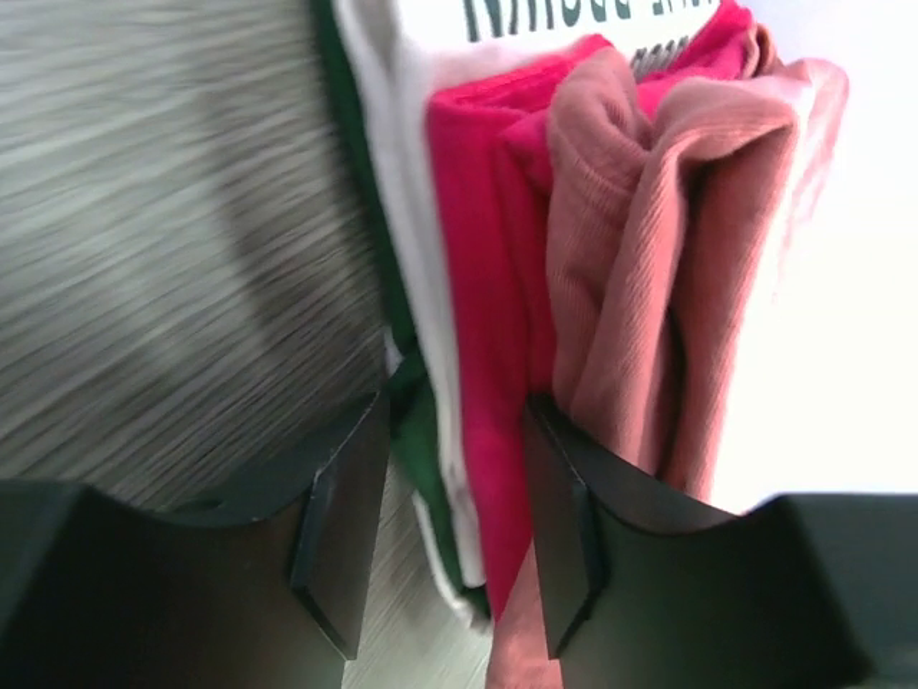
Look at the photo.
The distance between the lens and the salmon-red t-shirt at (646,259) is 99 mm.
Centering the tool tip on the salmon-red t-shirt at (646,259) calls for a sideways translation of 36 mm to the right.
